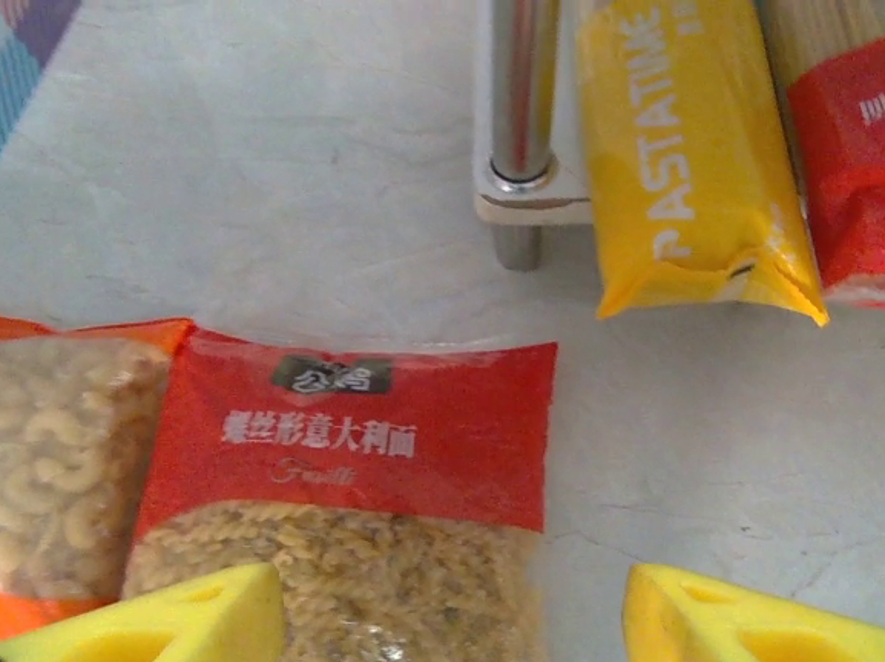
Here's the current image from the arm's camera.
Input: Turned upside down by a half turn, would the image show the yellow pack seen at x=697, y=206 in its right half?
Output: no
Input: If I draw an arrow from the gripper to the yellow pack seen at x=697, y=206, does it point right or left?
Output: right
